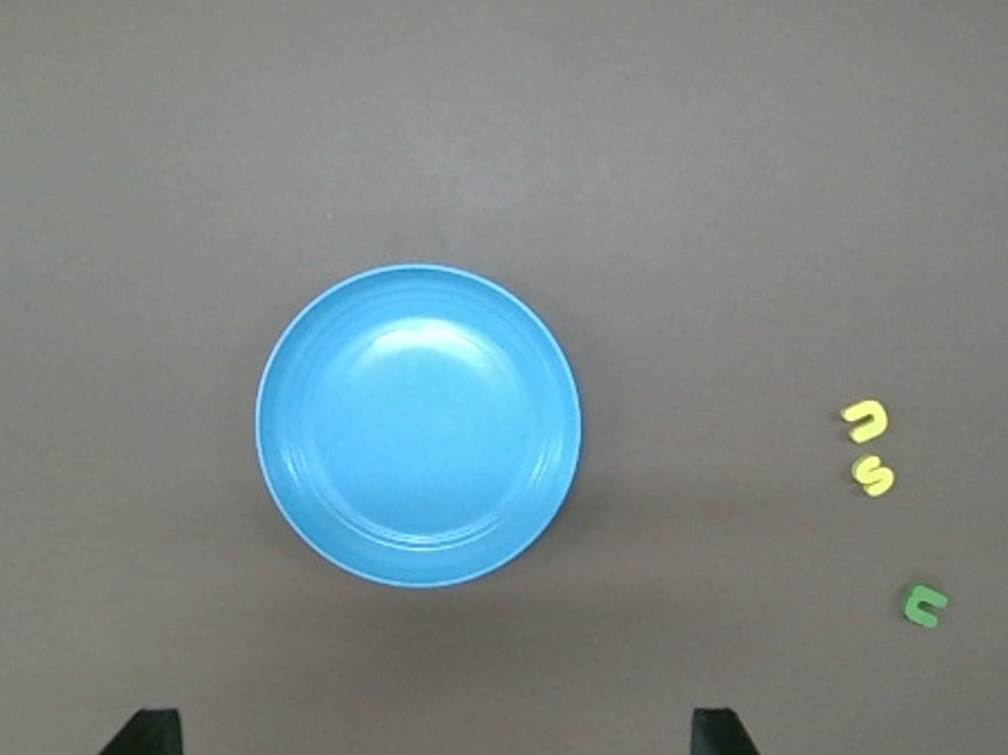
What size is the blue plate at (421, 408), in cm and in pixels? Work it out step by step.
Physical size ≈ 19.7 cm
Edges: (257, 426), (579, 426)
Size in pixels = 579 - 257 = 322 px
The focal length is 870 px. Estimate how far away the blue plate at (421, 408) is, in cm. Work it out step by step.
Depth = focal length * physical size / size in pixels = 870 * 19.7 / 322 = 53.2 cm
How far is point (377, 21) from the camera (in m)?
0.52
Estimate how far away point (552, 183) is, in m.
0.53
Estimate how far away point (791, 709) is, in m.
0.56
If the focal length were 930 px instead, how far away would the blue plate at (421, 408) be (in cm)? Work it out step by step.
Depth = focal length * physical size / size in pixels = 930 * 19.7 / 322 = 56.9 cm
